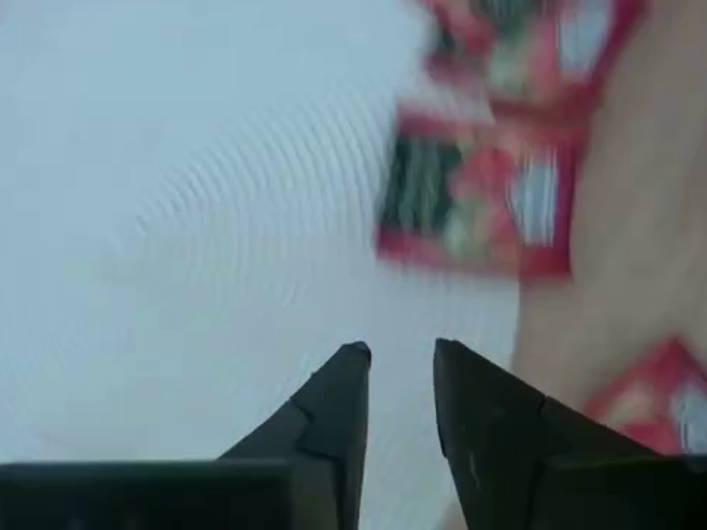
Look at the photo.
Do we move right or left to line up with the white disc at x=97, y=251?
Answer: left
How far back from the lens is the white disc at x=97, y=251? Roughly is fine.
Answer: approx. 23 cm
